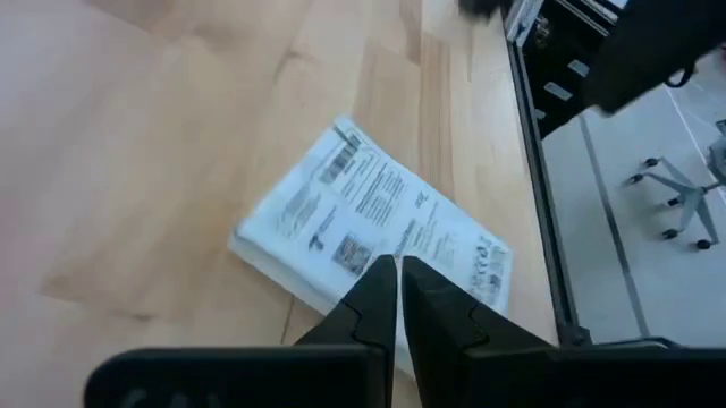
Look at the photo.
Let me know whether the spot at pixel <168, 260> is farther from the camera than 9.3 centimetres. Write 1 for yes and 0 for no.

1

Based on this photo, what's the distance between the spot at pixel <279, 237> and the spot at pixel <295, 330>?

Around 3.8 centimetres.

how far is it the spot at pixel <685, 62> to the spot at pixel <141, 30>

Around 21.2 centimetres.

